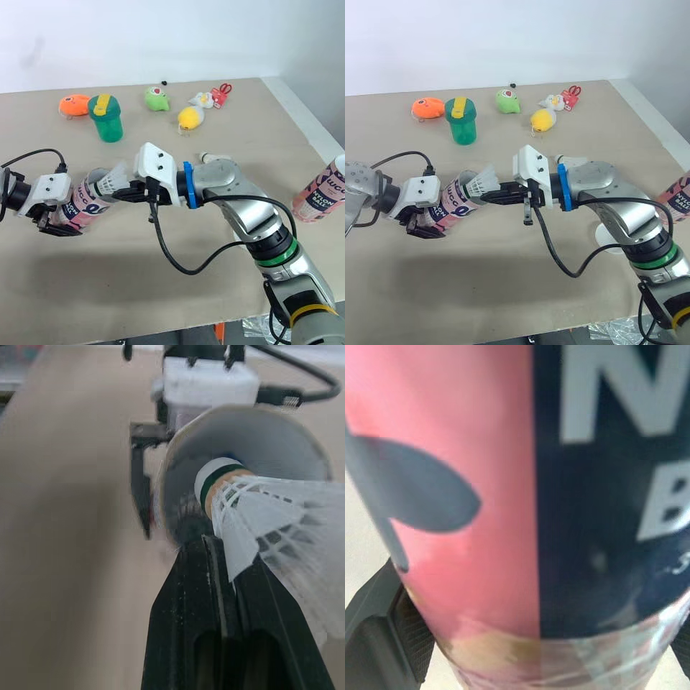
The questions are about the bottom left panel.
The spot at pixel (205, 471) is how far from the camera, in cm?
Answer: Maybe 11.7 centimetres.
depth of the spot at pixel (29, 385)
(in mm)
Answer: It's about 458 millimetres away.
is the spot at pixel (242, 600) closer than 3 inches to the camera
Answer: yes
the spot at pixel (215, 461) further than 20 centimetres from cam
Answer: no
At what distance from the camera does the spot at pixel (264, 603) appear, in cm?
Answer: It's about 5.9 centimetres away.
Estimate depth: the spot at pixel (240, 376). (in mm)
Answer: It's roughly 139 millimetres from the lens.
